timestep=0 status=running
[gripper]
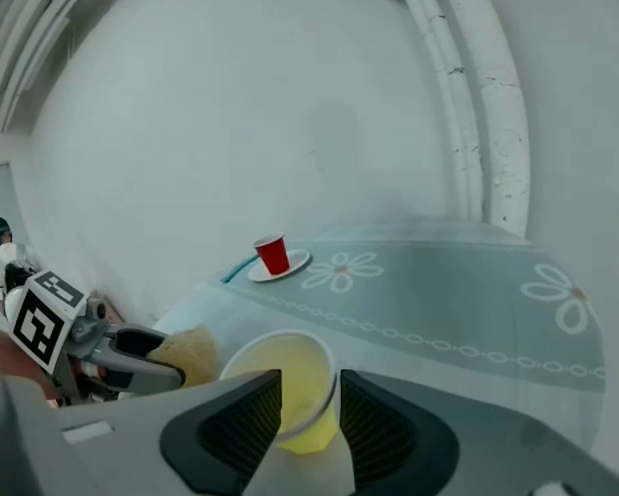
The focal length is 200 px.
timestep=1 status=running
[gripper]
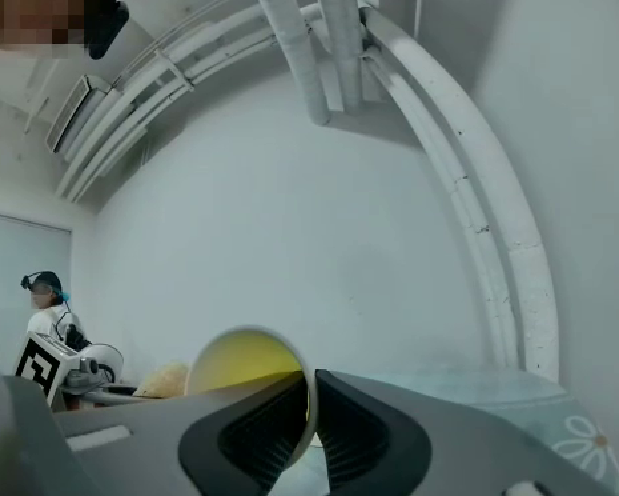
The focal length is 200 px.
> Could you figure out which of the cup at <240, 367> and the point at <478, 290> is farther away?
the point at <478, 290>
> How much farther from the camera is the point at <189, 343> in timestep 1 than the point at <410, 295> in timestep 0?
803 mm
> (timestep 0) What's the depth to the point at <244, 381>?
78 mm
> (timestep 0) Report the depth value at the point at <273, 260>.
429 mm
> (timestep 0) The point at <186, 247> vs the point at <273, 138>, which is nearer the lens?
the point at <273, 138>
